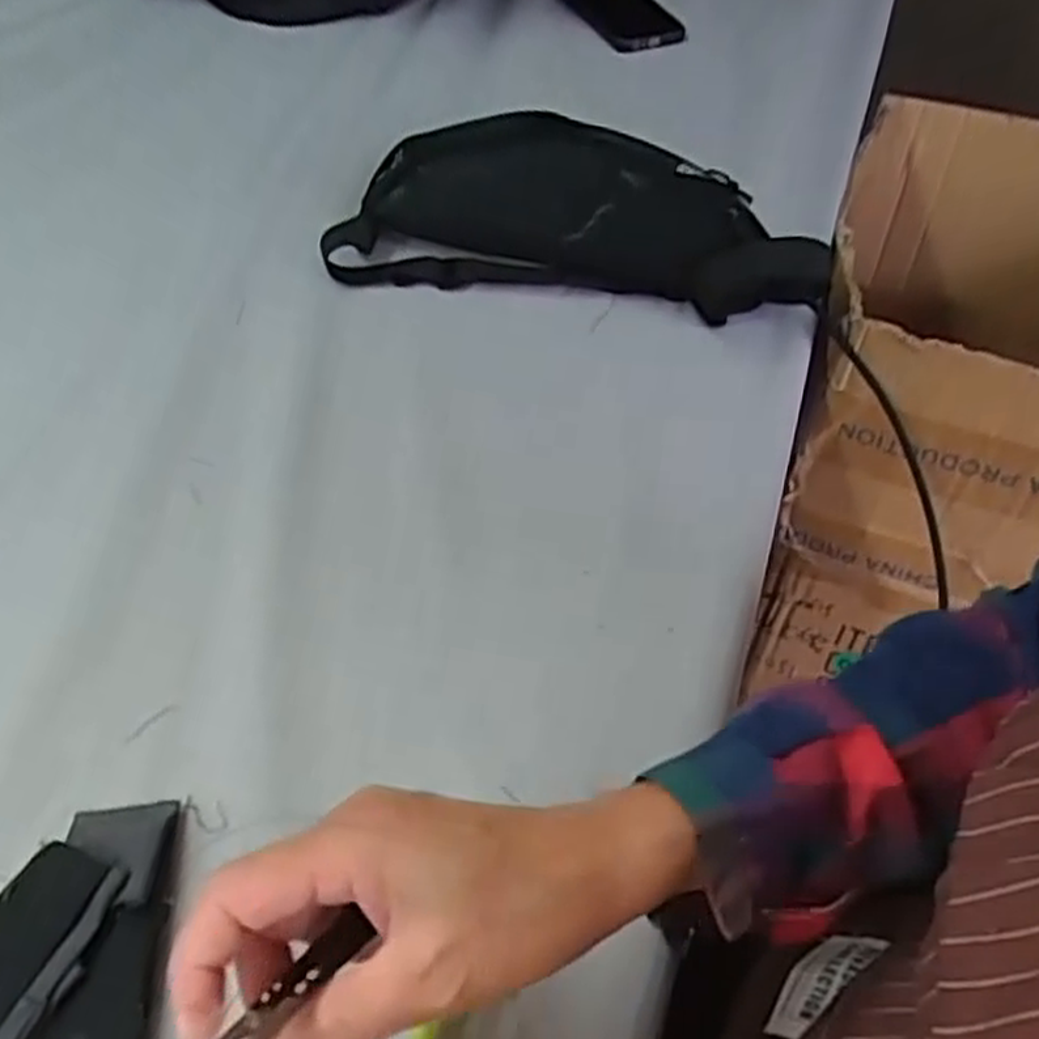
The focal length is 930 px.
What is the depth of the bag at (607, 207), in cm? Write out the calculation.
Endpoints: (323, 233), (827, 291)
Real size ≈ 34.4 cm
Apparent size = √((827 − 323)² + (291 − 233)²) = 507 px
Depth = focal length × real size ÷ apparent size = 930 × 34.4 ÷ 507 = 63.1 cm
